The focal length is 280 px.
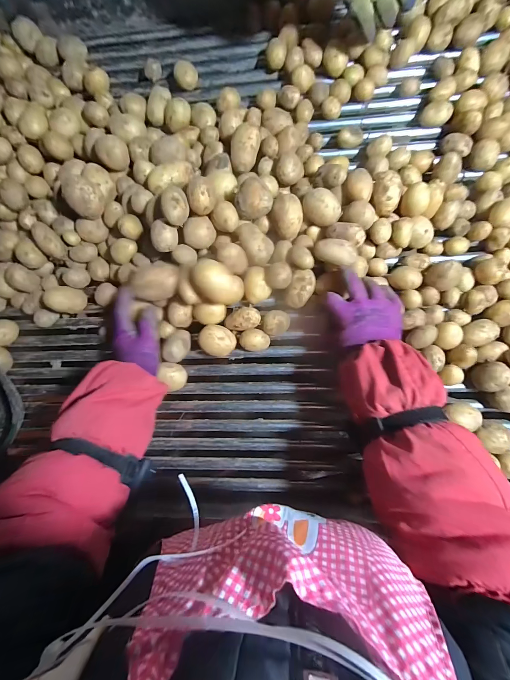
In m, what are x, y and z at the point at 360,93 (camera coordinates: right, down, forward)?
(0.194, -0.450, 0.520)

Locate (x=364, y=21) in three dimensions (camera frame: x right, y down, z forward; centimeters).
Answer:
(17.0, -49.6, 44.3)

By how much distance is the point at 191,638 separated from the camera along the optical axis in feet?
0.497

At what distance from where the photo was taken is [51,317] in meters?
0.511

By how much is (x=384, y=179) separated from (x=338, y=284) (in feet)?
0.592

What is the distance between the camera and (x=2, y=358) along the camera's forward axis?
500 millimetres

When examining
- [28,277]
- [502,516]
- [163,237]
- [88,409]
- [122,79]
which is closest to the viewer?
[502,516]

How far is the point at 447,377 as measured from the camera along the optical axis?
43.9 centimetres

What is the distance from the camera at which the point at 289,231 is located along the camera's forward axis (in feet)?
1.485

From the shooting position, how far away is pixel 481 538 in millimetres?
233

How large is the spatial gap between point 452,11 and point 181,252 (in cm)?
64.0

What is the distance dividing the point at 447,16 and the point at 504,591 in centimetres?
82.6

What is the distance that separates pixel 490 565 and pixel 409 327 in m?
0.306

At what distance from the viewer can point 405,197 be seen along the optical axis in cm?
44.3

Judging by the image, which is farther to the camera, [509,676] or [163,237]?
[163,237]

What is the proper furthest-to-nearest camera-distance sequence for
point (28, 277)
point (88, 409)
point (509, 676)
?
point (28, 277) → point (88, 409) → point (509, 676)

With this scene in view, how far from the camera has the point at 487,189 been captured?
46.8cm

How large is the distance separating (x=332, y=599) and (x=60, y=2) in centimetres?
101.6

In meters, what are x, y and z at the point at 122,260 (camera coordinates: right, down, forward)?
(-0.223, -0.135, 0.480)

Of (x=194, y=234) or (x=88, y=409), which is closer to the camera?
(x=88, y=409)

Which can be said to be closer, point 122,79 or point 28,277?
point 28,277

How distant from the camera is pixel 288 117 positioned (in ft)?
1.668

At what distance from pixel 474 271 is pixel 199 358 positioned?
473 mm
